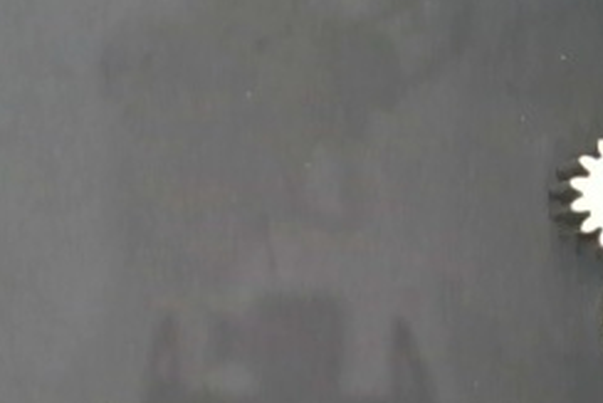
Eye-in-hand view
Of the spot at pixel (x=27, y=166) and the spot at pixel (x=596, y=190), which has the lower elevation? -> The spot at pixel (x=27, y=166)
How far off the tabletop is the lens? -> 37.8 cm
